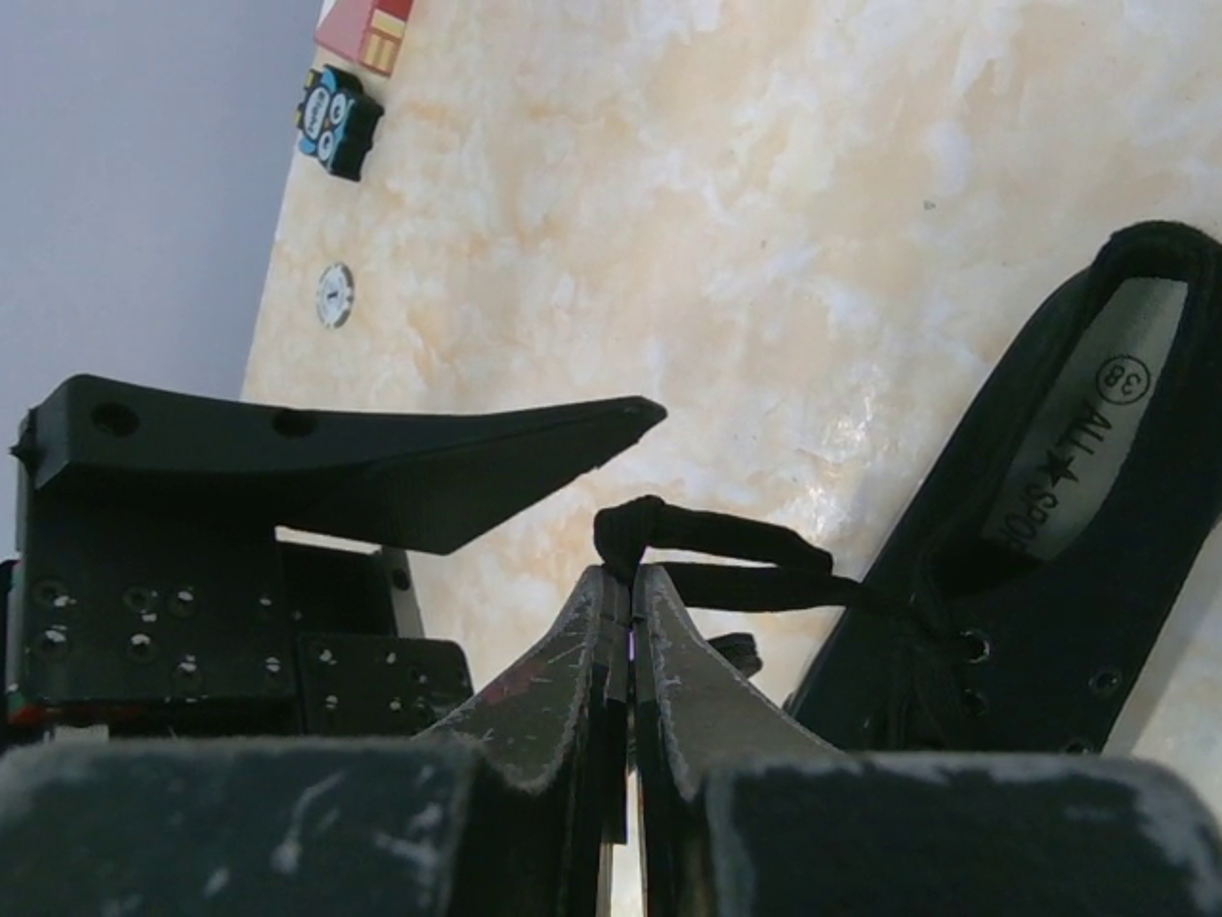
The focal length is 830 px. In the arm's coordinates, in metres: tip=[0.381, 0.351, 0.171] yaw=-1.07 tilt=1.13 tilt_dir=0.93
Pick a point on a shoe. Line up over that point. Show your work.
Shoe: pixel (1125, 421)
Where the gripper would land: (898, 566)
Gap right in the picture ≈ 0.063 m
Gap up in the picture ≈ 0.034 m
Picture right, in the arm's axes = (cos(yaw), sin(yaw)) = (cos(-1.07), sin(-1.07)) = (0.480, -0.877)
Picture up, in the arm's axes = (-sin(yaw), cos(yaw)) = (0.877, 0.480)
Move = gap right · picture right + gap up · picture up = 0.063 · (0.480, -0.877) + 0.034 · (0.877, 0.480) = (0.060, -0.039) m
New position = tip + move = (0.381, 0.351) + (0.060, -0.039) = (0.441, 0.312) m
Distance to move = √(0.060² + (-0.039)²) = 0.072 m
Lined up before moving (within 0.02 m)? 0.072 ≥ 0.02, so no
